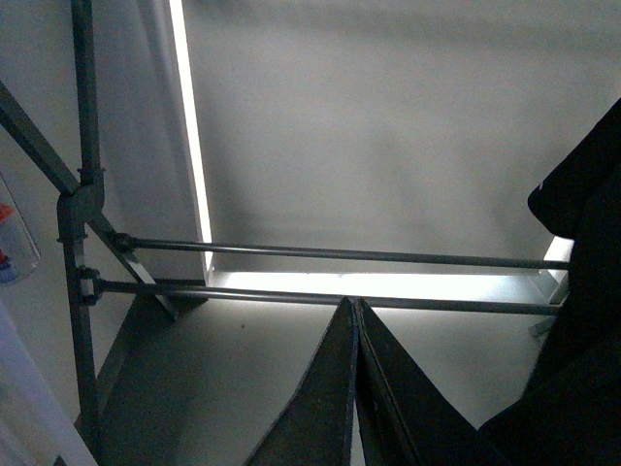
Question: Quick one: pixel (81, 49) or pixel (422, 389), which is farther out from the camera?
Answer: Pixel (81, 49)

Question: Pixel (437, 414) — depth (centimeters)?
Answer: 6.4 centimetres

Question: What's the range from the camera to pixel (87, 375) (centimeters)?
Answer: 96.5 centimetres

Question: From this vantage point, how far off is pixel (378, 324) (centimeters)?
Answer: 8.7 centimetres

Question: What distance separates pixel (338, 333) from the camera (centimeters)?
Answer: 8.3 centimetres

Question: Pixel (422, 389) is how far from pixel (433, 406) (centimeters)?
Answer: 0.4 centimetres

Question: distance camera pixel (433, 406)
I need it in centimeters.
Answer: 6.5 centimetres

